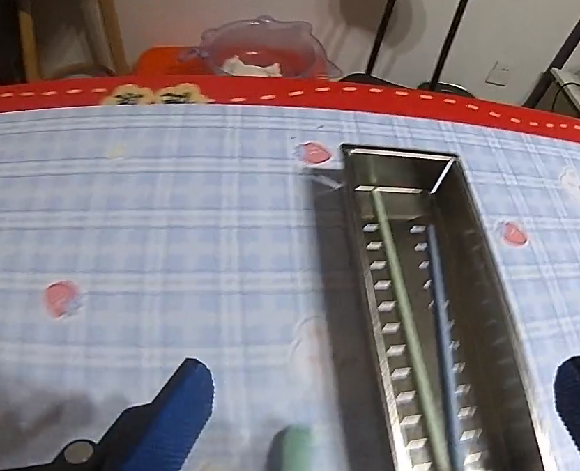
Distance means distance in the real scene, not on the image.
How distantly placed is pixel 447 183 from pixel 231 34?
877 millimetres

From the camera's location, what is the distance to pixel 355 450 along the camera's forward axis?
23.0 centimetres

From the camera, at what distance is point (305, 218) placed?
31.9 centimetres

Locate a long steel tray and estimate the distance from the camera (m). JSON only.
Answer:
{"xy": [507, 349], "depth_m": 0.238}

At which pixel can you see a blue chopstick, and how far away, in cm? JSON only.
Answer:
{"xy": [445, 349], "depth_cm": 26.5}

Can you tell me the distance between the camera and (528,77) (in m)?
1.260

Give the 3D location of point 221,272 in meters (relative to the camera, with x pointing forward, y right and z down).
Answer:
(0.286, -0.047, 0.024)

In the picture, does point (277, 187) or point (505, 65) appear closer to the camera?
point (277, 187)

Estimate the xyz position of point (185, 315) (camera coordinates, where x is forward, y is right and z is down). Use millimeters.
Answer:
(267, -68, 50)

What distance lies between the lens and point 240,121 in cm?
36.6

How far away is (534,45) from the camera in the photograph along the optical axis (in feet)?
3.743

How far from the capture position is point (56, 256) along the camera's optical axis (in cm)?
27.6

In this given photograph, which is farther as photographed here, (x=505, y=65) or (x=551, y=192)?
(x=505, y=65)

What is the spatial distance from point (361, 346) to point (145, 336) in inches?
5.45

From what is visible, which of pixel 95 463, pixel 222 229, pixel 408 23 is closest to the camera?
pixel 95 463

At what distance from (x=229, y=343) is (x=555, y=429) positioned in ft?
0.768

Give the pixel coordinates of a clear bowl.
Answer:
[263, 46]

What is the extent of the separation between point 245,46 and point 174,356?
967 millimetres

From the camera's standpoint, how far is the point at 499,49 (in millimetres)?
1166

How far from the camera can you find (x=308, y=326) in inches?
10.70

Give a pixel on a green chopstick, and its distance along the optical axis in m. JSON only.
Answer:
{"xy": [406, 314], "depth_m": 0.279}
